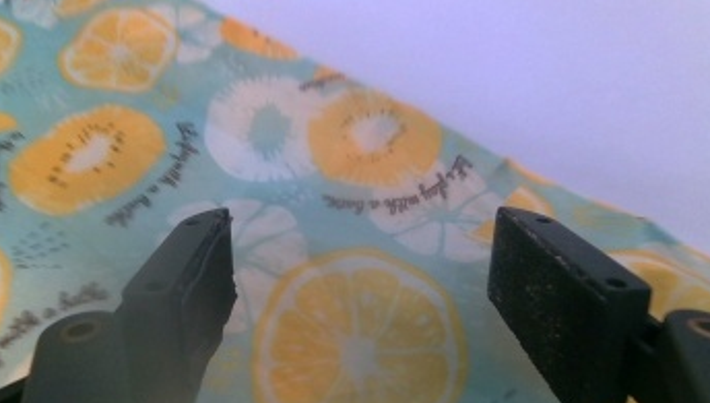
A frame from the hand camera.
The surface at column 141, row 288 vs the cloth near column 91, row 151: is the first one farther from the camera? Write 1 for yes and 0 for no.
0
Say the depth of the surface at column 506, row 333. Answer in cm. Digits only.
11
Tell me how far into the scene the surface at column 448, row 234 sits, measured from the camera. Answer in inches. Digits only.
5
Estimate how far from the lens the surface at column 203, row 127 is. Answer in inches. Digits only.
6
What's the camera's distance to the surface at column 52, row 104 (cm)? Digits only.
15
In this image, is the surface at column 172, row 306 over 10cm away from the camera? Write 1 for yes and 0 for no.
0
